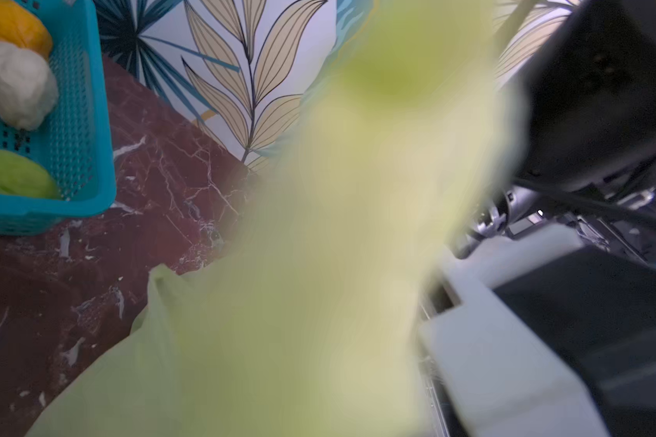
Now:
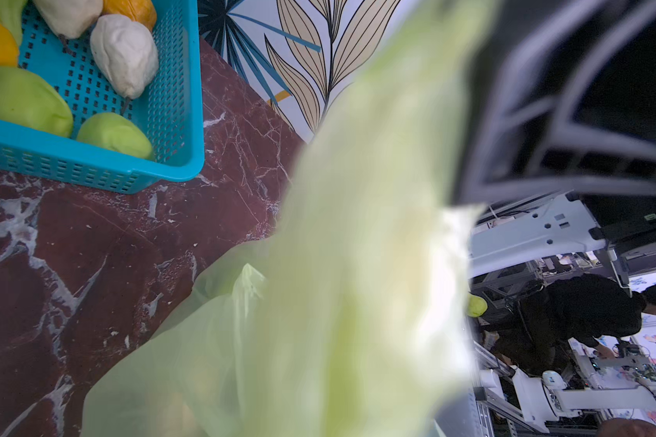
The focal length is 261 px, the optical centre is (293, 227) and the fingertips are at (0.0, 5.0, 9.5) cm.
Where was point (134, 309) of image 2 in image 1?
[48, 361]
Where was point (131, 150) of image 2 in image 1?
[28, 187]
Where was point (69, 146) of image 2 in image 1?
out of view
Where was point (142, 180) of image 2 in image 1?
[45, 219]
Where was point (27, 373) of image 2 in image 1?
out of view
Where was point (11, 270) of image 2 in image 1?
out of view
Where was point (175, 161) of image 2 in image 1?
[83, 194]
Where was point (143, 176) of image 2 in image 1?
[44, 215]
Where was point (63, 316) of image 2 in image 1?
out of view
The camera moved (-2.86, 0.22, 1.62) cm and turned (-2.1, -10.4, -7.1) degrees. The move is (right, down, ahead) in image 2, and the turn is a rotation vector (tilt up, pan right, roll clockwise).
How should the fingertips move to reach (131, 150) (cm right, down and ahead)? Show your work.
Match in image 1: (28, 187)
Lens distortion: small, but non-square pixels can throw off triangulation
Depth ~ 26.4 cm
Right of the camera ~ -16.4 cm
Down from the camera ~ -7.3 cm
Offset = (right, down, depth) - fingertips = (-16.4, -7.3, 26.4) - (0.0, 5.0, 9.5) = (-16.4, -12.3, 16.9) cm
Would the fingertips close on that exact spot? no
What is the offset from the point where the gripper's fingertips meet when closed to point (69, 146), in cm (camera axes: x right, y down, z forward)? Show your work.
Match in image 1: out of view, so can't triangulate
Depth ~ 18.8 cm
Right of the camera ~ -16.1 cm
Down from the camera ~ -5.5 cm
Offset = (right, down, depth) - fingertips = (-16.1, -5.5, 18.8) - (0.0, 5.0, 9.5) = (-16.1, -10.5, 9.3) cm
Would the fingertips close on that exact spot? no
